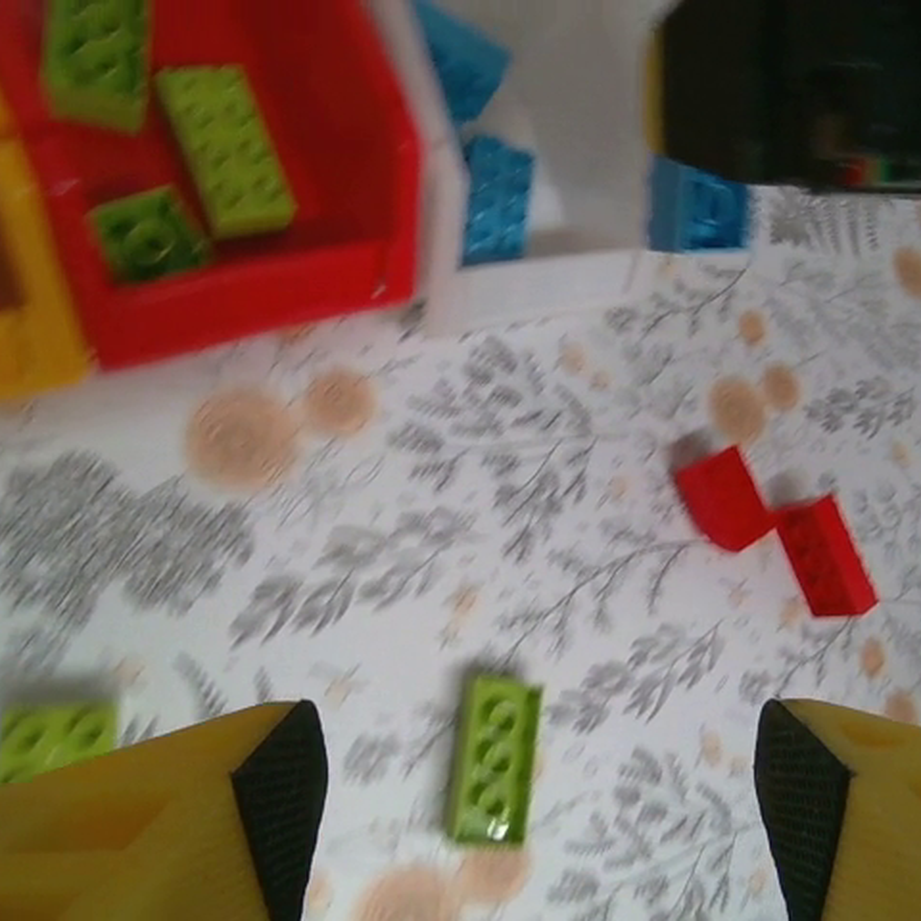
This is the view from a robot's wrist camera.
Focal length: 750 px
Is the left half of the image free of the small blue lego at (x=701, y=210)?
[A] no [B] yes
[B]
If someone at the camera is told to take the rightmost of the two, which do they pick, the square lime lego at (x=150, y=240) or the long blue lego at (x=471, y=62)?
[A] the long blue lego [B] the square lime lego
[A]
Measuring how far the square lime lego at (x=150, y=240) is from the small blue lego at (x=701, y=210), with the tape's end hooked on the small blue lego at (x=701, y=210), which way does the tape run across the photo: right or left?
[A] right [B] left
[B]
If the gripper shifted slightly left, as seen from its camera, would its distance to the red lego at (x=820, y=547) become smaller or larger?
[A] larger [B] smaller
[A]
